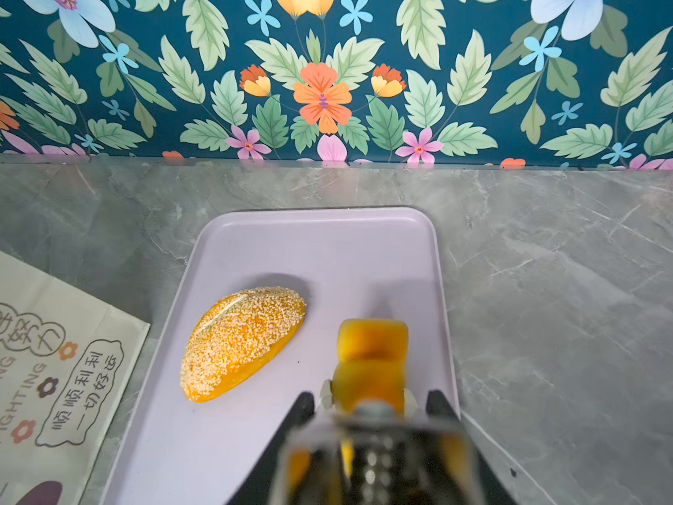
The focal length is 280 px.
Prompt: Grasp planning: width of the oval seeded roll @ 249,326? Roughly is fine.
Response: 6 cm

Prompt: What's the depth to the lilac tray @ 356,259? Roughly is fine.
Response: 31 cm

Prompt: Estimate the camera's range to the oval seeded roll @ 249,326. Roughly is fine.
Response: 23 cm

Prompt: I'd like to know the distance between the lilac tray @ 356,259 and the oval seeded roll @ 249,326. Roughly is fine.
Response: 13 cm

